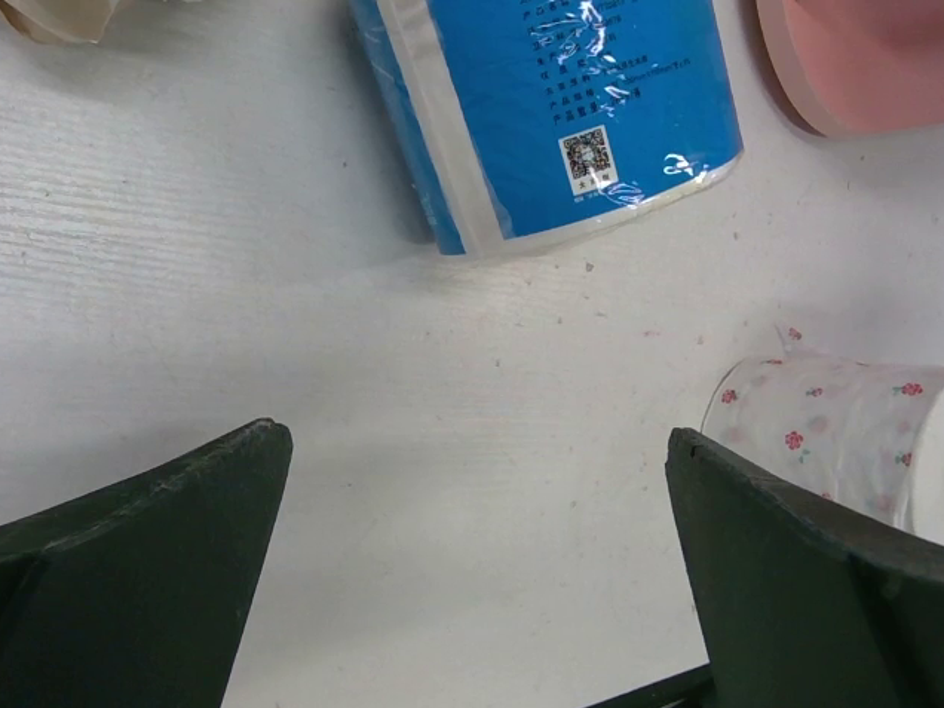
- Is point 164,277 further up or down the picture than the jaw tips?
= Up
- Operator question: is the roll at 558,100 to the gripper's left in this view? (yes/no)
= No
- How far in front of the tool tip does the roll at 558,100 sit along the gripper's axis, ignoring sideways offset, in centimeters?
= 7.9
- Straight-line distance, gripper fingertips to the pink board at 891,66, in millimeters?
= 426
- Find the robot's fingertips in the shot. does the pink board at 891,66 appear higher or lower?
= Higher
